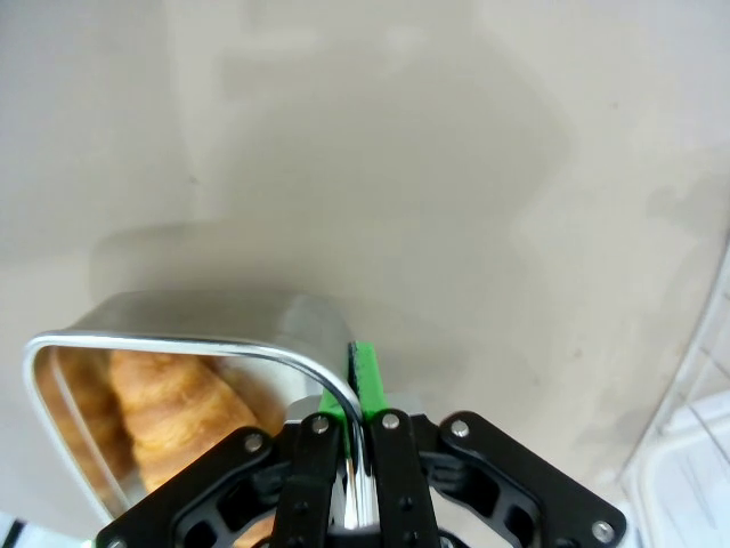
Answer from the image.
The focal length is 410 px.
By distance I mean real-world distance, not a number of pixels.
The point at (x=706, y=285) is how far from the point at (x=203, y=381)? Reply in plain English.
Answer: A string stretched from the point at (x=203, y=381) to the point at (x=706, y=285) would measure 25.6 cm.
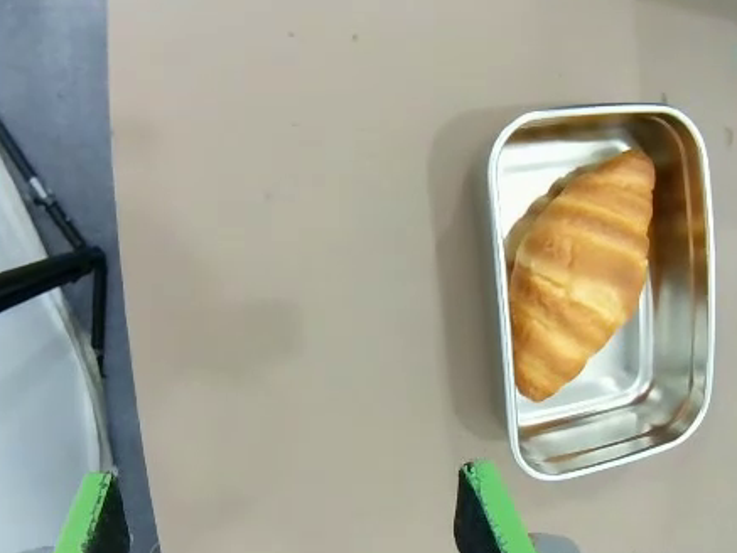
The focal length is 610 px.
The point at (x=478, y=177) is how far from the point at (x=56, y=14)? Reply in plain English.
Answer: A string stretched from the point at (x=56, y=14) to the point at (x=478, y=177) would measure 102.8 cm.
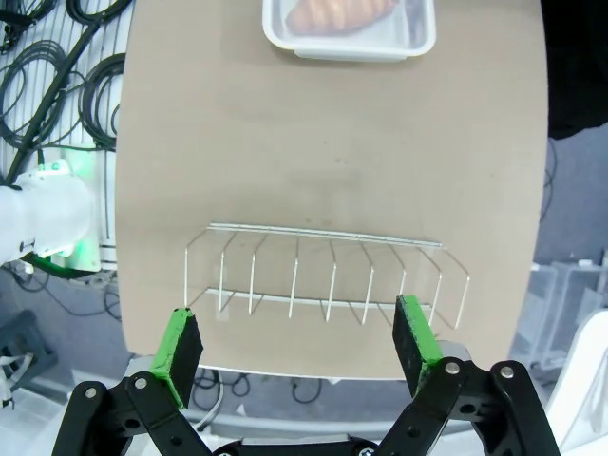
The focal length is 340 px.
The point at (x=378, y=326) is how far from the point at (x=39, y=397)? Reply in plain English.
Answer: A string stretched from the point at (x=39, y=397) to the point at (x=378, y=326) would measure 218.1 cm.
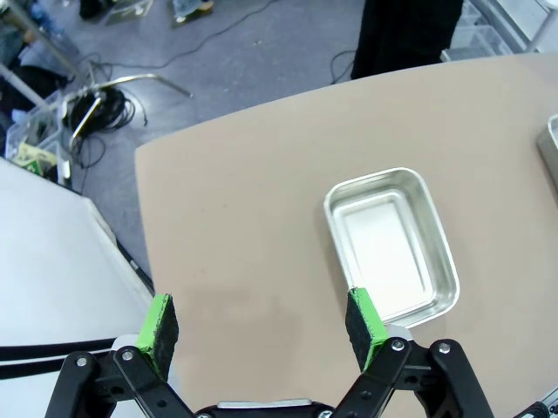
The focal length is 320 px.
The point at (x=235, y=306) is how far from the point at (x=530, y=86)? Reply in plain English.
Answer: A string stretched from the point at (x=530, y=86) to the point at (x=235, y=306) would measure 63.3 cm.
